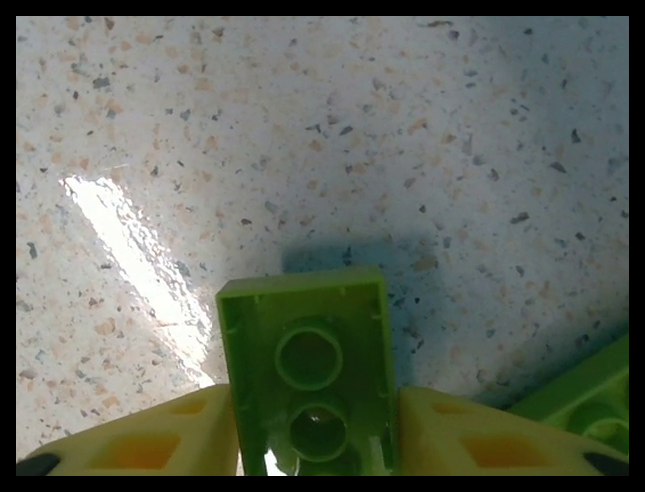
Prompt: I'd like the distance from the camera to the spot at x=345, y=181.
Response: about 4.1in

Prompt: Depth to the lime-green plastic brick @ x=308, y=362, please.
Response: about 3.6in

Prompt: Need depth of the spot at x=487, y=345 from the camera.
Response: about 4.4in

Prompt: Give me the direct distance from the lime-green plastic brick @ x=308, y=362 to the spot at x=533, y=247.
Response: about 2.4in

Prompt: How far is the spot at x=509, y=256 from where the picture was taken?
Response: about 4.3in

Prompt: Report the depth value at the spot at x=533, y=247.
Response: about 4.2in

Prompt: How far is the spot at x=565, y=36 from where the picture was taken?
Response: about 3.9in

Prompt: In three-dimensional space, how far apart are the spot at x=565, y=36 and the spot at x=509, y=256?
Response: about 2.0in

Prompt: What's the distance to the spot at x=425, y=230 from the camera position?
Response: about 4.2in

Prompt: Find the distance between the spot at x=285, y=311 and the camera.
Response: about 3.6in

